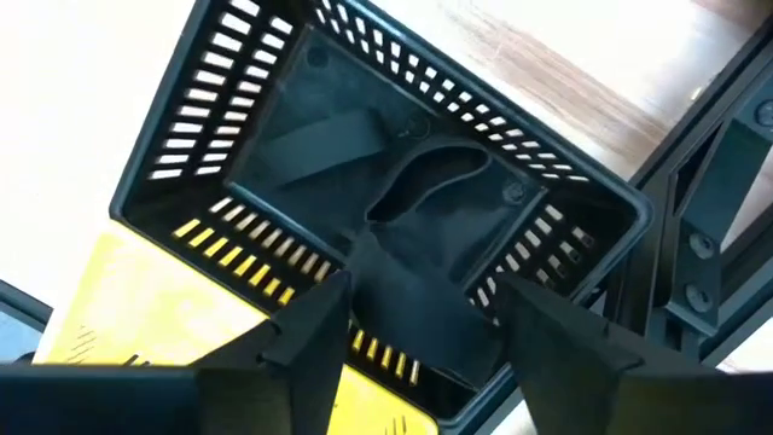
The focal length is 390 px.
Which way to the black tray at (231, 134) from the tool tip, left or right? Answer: left
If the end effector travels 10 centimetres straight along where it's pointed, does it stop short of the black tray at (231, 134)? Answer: nope
